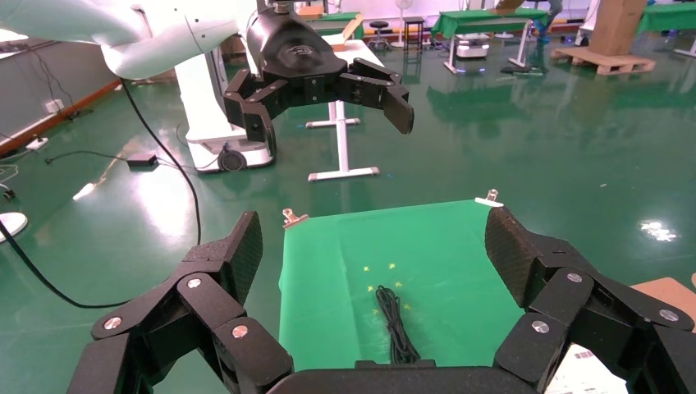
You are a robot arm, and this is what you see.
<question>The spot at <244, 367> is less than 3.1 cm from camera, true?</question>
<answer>No.</answer>
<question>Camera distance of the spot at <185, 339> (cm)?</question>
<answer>Its depth is about 9.8 cm.</answer>
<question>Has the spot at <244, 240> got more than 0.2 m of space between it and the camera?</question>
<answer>No.</answer>
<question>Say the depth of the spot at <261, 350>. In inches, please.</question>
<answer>I'd estimate 3.0 in.</answer>
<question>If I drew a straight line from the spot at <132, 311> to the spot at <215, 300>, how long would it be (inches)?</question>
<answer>~0.8 in</answer>
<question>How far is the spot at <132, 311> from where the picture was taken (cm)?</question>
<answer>It's 9.1 cm away.</answer>
